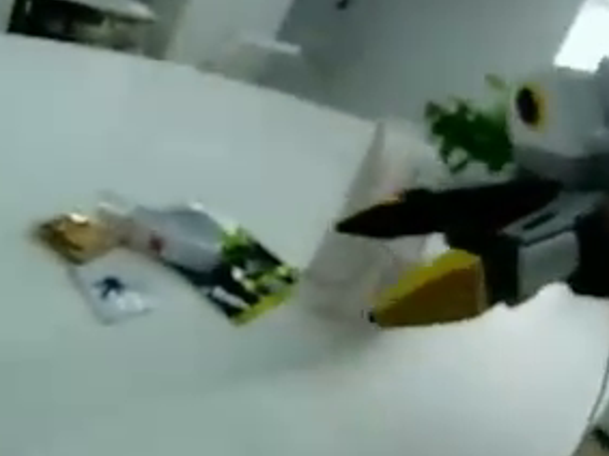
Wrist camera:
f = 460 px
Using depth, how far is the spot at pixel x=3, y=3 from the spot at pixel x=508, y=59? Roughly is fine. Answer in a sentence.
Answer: Between the spot at pixel x=3, y=3 and the spot at pixel x=508, y=59, the distance is 282 cm.
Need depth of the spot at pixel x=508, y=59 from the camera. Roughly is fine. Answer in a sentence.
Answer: The camera is separated from the spot at pixel x=508, y=59 by 251 cm.
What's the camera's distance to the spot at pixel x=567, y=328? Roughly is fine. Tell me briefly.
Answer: The spot at pixel x=567, y=328 sits 72 cm from the camera.
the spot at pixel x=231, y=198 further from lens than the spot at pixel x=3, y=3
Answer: No.
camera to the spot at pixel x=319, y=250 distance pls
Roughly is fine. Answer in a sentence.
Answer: The range from the camera to the spot at pixel x=319, y=250 is 39 cm.
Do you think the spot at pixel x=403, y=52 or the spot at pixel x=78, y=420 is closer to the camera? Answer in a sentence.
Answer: Of the spot at pixel x=403, y=52 and the spot at pixel x=78, y=420, the one in front from the camera's view is the spot at pixel x=78, y=420.
